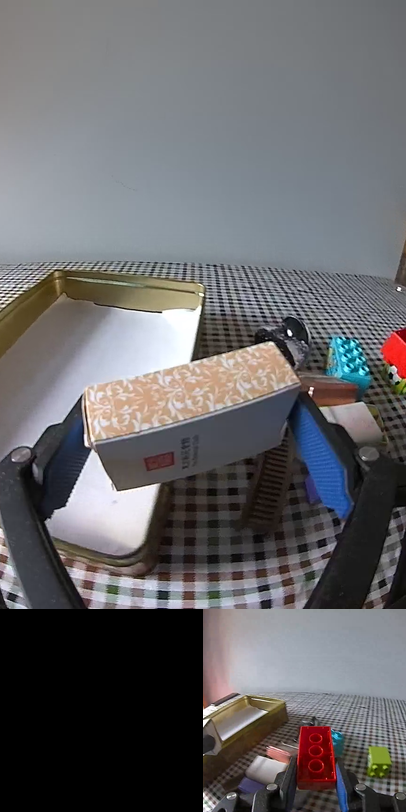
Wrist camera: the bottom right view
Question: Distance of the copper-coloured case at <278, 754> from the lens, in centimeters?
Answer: 17.5 centimeters

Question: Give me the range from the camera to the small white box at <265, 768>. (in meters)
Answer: 0.155 meters

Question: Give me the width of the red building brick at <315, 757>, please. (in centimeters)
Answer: 3.2 centimeters

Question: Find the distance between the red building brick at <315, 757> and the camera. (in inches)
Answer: 4.4 inches

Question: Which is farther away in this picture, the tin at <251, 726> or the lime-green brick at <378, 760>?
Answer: the tin

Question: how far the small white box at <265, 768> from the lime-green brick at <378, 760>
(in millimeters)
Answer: 153 millimeters

